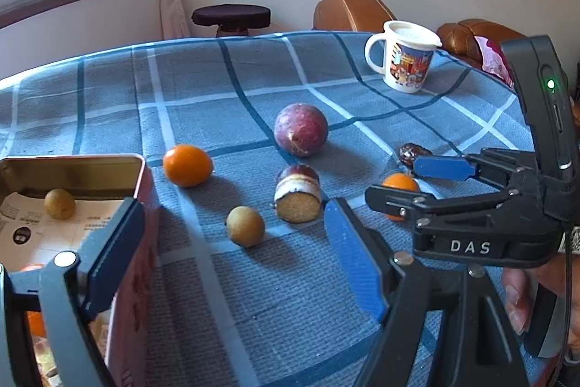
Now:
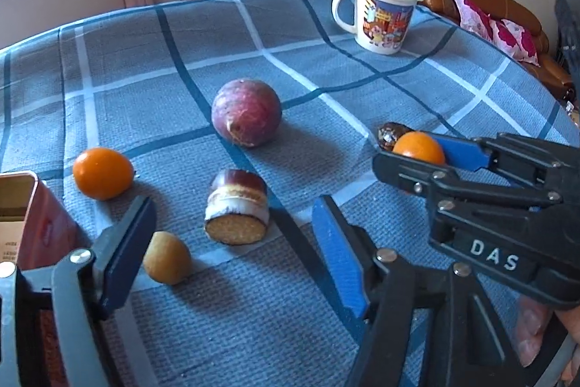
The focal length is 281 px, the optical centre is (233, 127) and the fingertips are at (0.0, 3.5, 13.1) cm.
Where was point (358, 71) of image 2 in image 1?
[385, 106]
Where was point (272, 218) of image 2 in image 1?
[321, 206]
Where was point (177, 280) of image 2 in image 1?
[252, 244]
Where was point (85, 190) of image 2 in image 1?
[173, 177]
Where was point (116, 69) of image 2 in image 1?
[185, 89]
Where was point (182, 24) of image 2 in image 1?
[241, 57]
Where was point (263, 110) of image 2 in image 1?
[316, 127]
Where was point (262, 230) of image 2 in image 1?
[317, 210]
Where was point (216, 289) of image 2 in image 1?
[281, 252]
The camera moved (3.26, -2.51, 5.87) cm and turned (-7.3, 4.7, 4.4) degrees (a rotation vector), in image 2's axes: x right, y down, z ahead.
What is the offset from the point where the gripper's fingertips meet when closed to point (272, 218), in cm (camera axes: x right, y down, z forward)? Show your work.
In image 1: (321, 206)
Lens distortion: small
Without the rotation = (321, 206) rotated by (7.3, -4.7, -4.4) degrees = (299, 162)
Parallax in y = 162 − 218 = -56 px
Pixels from centre = 162 − 127 = 35 px
Depth = (focal length × move down − pixels from centre × move ahead) ÷ parallax = (281 × (-2.51) − 35 × 5.87) ÷ (-56) = (-705.31 − 205.45) ÷ (-56) = -910.76 ÷ (-56) = 16.3 cm
Right of the camera ≈ 2.4 cm
Down from the camera ≈ 5.5 cm
Offset = (right, down, depth) − fingertips = (2.4, 5.5, 16.3) − (0.0, 3.5, 13.1) = (2.4, 2.0, 3.2) cm
Between the fingers? no
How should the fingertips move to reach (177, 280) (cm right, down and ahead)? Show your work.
In image 1: (252, 244)
Lens distortion: too large to triangulate
Depth ≈ 12.8 cm
Right of the camera ≈ -2.9 cm
Down from the camera ≈ 7.9 cm
Offset = (right, down, depth) − fingertips = (-2.9, 7.9, 12.8) − (0.0, 3.5, 13.1) = (-2.9, 4.4, -0.3) cm
Between the fingers? no
